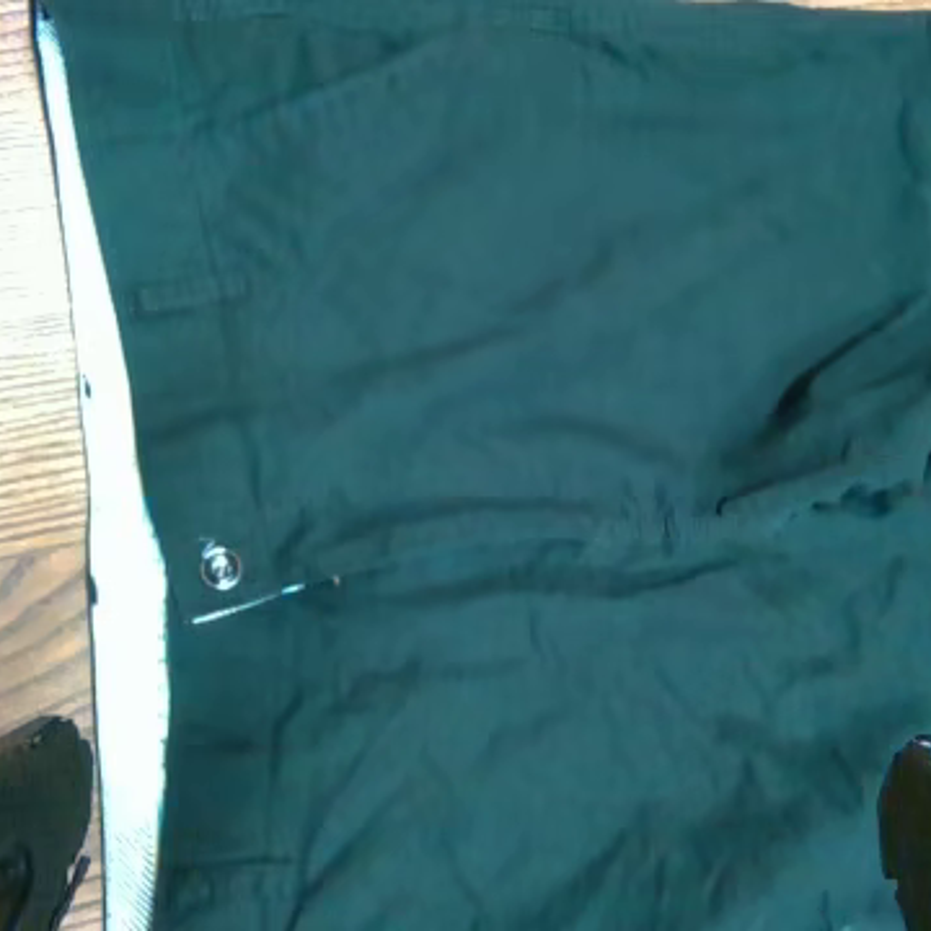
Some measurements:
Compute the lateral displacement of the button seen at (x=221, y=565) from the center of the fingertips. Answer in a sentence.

Laterally, the button seen at (x=221, y=565) lies away from the gripper tips by 10.8cm left.

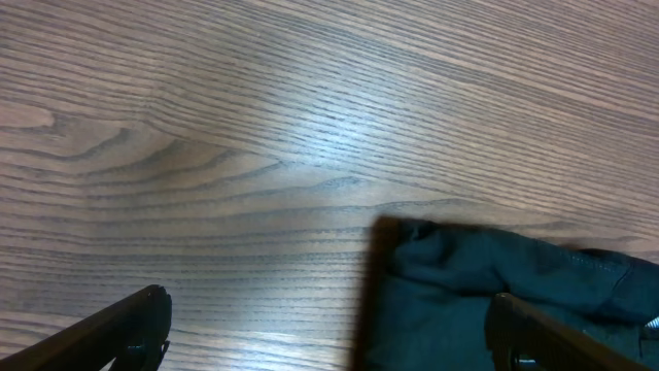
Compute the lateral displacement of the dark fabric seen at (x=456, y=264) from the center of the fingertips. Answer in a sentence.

Laterally, the dark fabric seen at (x=456, y=264) lies away from the gripper tips by 8.9cm right.

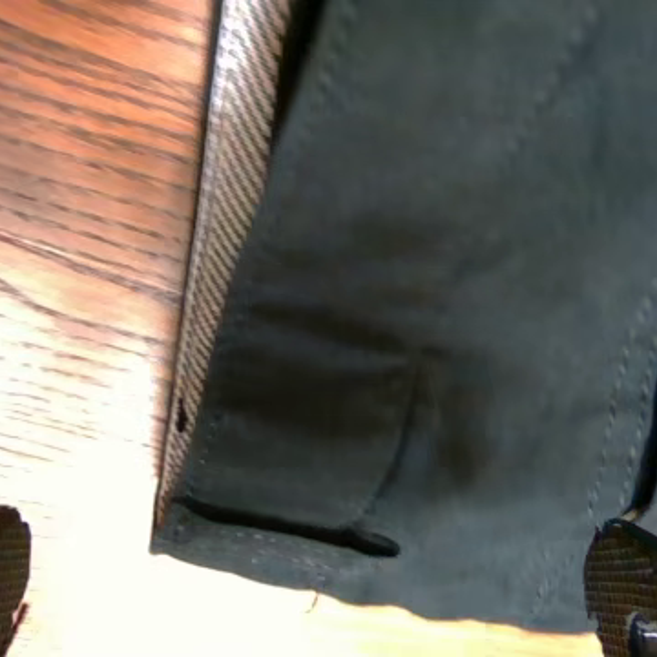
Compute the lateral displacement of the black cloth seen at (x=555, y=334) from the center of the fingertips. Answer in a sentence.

Laterally, the black cloth seen at (x=555, y=334) lies away from the gripper tips by 6.7cm right.

